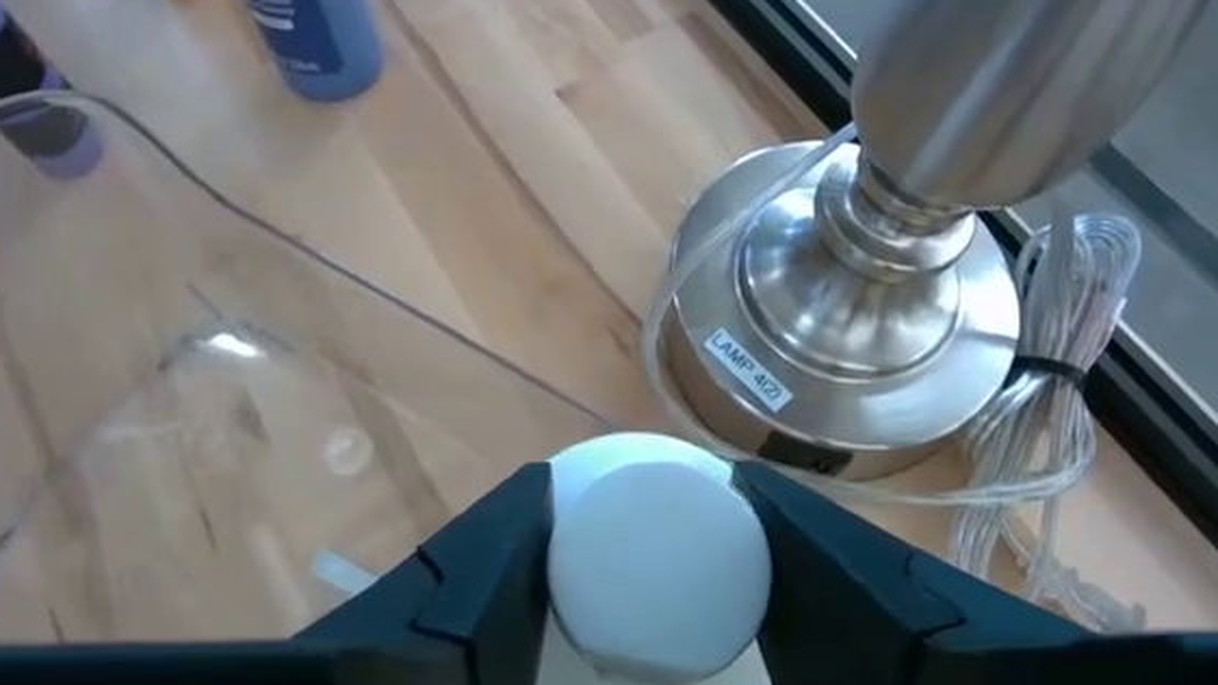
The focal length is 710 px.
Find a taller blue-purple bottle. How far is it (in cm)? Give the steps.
Location: (321, 35)
Endpoints: (269, 47), (382, 47)
Span in pixels = 382 - 269 = 113 px
Physical span ≈ 4.8 cm
Distance = focal length · physical span / span in pixels = 710 · 4.8 / 113 = 30.2 cm
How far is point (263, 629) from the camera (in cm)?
23.9
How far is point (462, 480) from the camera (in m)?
0.259
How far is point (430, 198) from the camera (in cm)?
30.6
